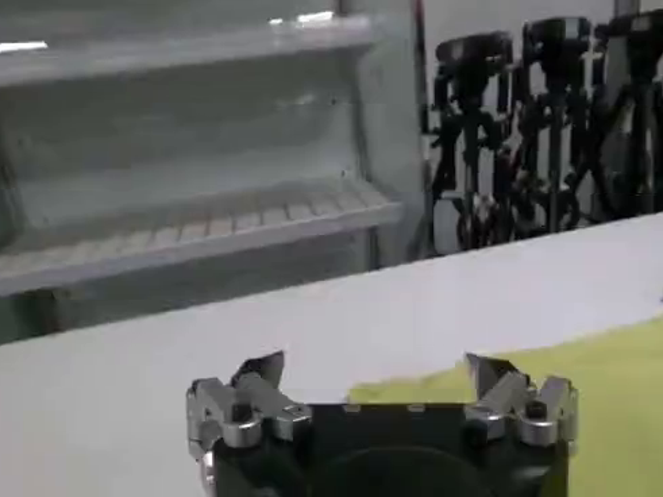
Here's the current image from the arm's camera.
Distance of pixel x=254, y=261 from the lens (centimetres)? -> ~127.9 cm
Distance of pixel x=396, y=195 from the lens (centimetres)? -> ~100.7 cm
Distance of pixel x=61, y=353 from the lens (centimetres)? -> ~42.2 cm
Distance of pixel x=4, y=307 from the lens (centimetres)? -> ~114.9 cm
Distance of pixel x=615, y=60 from the lens (centimetres)? -> ~128.7 cm
Distance of pixel x=286, y=162 from the lens (centimetres)? -> ~125.5 cm
